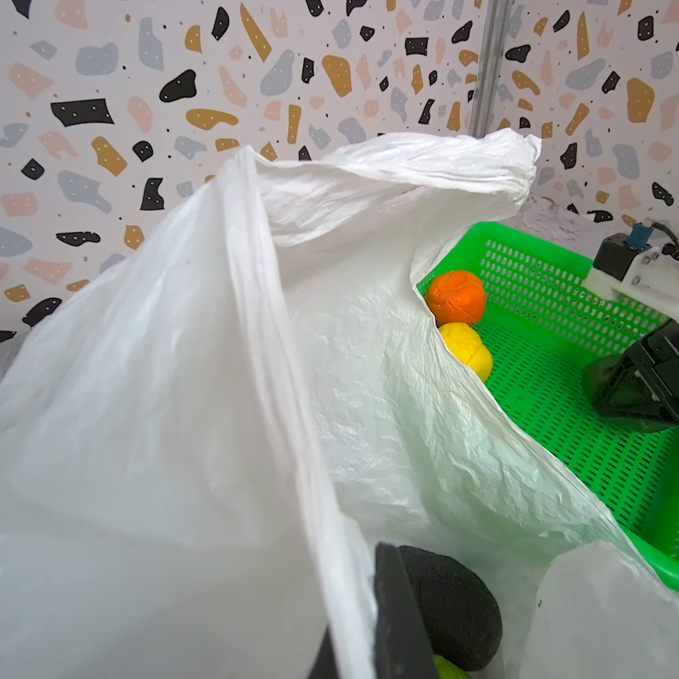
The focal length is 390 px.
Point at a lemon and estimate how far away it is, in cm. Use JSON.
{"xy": [462, 338], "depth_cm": 38.7}
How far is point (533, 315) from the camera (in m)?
0.473
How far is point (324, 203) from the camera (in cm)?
12.8
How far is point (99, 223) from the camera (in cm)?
48.3
